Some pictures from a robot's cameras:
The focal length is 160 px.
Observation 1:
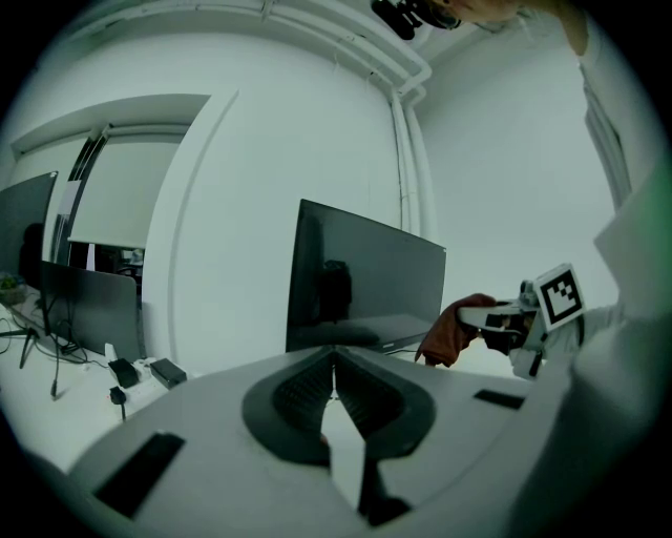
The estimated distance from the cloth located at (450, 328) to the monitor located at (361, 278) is 22.8cm.
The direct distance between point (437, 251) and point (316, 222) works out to 49.6cm.
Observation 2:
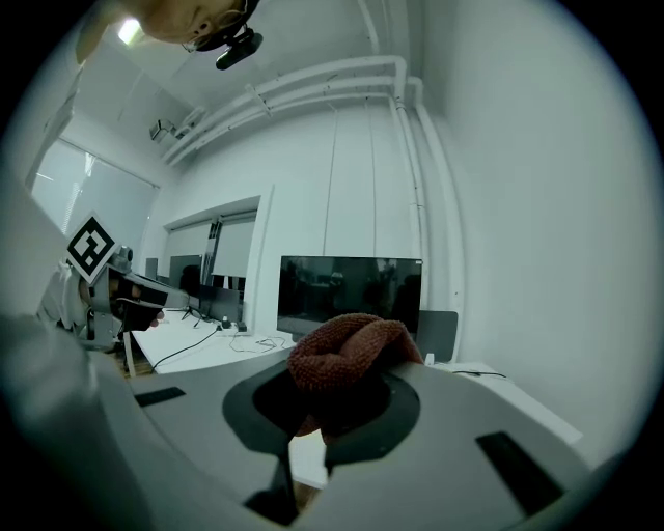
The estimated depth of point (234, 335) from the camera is 77.6cm.
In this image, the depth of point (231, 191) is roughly 130.9cm.
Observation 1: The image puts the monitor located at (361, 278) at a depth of 39.5cm.
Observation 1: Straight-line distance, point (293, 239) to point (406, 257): 39.4cm.
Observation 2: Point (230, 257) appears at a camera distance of 140.3cm.
